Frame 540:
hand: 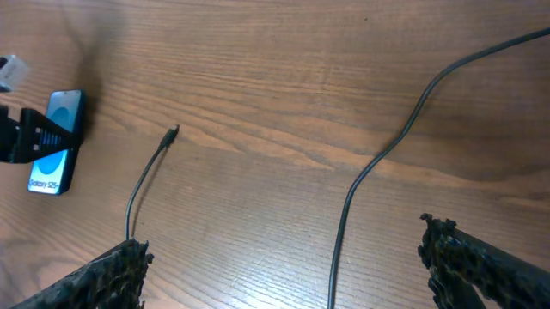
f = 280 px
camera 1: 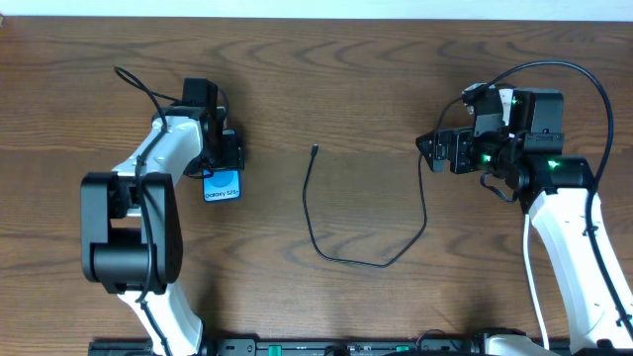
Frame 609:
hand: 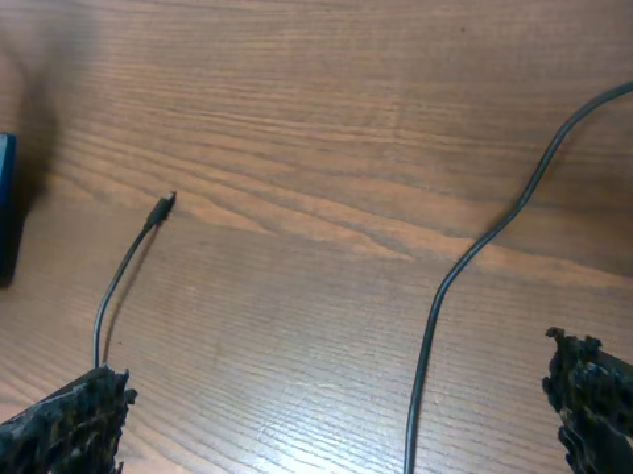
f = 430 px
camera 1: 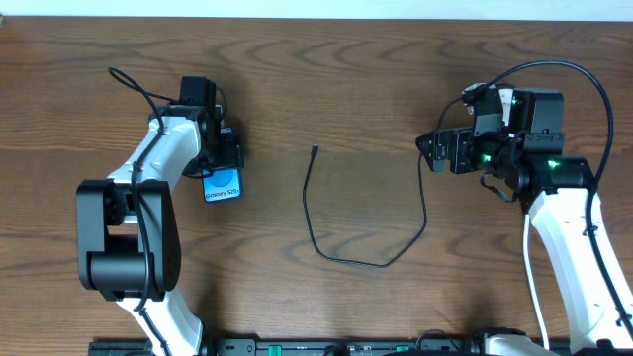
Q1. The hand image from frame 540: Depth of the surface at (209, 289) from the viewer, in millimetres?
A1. 291 mm

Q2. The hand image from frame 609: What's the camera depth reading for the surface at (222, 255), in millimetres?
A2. 324 mm

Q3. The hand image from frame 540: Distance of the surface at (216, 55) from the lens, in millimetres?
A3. 354 mm

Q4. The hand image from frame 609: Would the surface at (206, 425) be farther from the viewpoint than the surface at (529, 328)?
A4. yes

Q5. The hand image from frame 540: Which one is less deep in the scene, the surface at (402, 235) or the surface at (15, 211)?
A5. the surface at (402, 235)

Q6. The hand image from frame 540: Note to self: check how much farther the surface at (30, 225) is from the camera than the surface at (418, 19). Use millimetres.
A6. 124 mm

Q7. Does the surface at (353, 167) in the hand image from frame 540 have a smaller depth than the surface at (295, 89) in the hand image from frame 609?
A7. yes

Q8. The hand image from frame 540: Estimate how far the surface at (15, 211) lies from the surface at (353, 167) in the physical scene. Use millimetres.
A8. 497 mm

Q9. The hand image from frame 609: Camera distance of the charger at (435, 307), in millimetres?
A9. 264 mm

